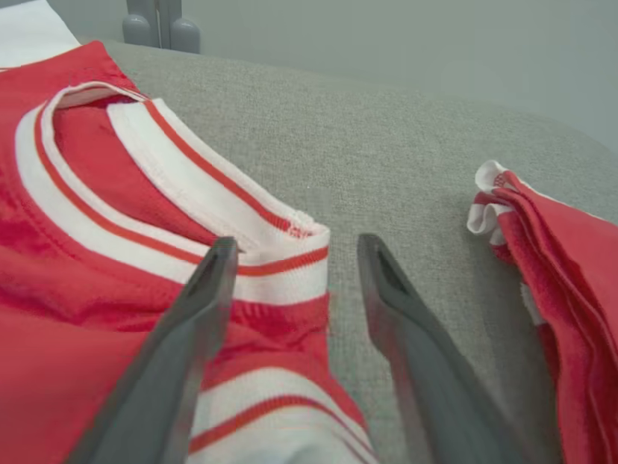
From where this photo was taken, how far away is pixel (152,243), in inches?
5.2 in or so.
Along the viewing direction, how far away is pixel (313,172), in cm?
Depth: 19.6 cm.
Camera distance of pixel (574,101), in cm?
It's roughly 66.2 cm from the lens.
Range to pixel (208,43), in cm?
Roughly 53.5 cm.
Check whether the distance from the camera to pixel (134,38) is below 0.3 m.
No.
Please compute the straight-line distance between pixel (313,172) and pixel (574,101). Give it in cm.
My estimate is 68.8 cm.
